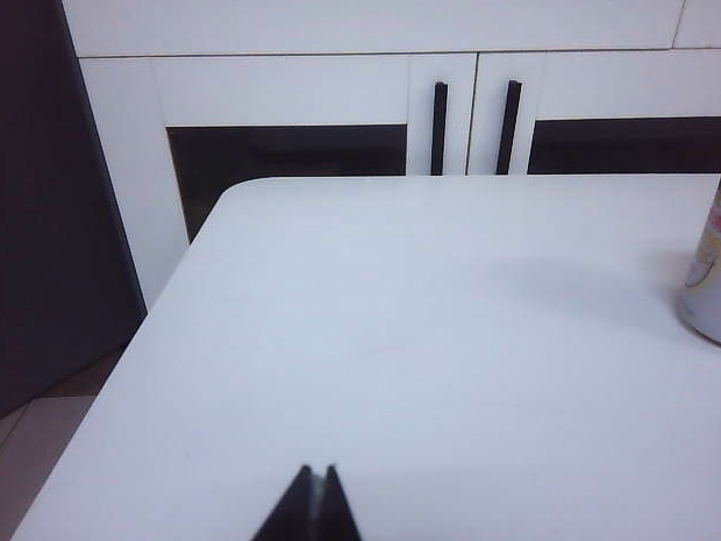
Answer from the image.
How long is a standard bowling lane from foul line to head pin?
It is 60 feet, or about 18.3 metres, from the foul line to the head pin.
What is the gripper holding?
The gripper isn't holding anything.
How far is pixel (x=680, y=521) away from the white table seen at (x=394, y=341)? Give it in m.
0.161 m
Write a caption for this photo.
A robot gripper reaches over a mostly empty white table in front of white cabinets.
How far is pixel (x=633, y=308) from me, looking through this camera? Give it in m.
0.337 m
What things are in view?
In view are a white table, white cabinets with black handles and dark panels, part of a can-like container, a dark upright surface, some floor and the dark gripper tips.
